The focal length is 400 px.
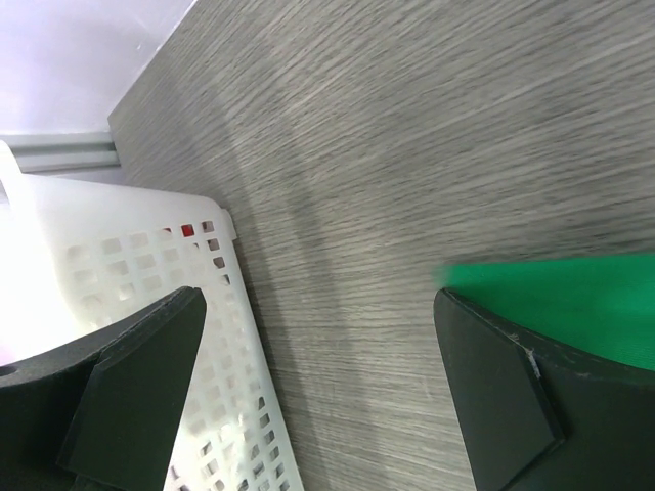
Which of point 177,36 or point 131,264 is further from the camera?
point 177,36

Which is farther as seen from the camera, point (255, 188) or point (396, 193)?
point (255, 188)

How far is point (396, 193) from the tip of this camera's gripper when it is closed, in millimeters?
51

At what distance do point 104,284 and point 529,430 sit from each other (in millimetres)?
159

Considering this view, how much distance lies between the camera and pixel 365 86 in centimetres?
15.6

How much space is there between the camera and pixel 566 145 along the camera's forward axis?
114mm

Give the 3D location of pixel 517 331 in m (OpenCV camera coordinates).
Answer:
(0.047, 0.021, 0.099)

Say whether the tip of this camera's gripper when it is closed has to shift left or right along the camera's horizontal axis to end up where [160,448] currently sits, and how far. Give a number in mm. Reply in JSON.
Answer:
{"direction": "left", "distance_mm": 43}

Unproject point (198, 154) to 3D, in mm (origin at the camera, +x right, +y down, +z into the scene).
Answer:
(-83, -59, 256)

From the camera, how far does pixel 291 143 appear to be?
7.63 inches

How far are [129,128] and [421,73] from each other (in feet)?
0.87

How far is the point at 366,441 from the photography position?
208 millimetres

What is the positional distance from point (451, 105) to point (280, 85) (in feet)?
0.29

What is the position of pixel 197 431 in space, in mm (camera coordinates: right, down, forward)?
(-63, 88, 191)

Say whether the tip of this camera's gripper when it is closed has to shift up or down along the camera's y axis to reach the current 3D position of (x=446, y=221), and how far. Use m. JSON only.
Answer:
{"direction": "up", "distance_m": 0.028}

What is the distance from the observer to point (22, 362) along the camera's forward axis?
0.263 feet

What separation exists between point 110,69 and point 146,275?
0.17 meters

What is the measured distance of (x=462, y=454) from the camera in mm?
167

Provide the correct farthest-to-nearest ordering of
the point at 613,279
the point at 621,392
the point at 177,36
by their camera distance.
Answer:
the point at 177,36
the point at 613,279
the point at 621,392

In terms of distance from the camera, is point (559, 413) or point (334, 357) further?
point (334, 357)

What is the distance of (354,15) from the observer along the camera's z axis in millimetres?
152

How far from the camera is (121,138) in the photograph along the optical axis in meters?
0.34

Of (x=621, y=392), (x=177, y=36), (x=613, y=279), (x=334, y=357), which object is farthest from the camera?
(x=177, y=36)

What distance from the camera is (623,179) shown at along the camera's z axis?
106 mm

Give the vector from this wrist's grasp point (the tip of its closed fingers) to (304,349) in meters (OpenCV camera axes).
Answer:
(-0.010, 0.039, 0.077)

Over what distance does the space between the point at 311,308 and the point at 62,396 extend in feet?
0.49
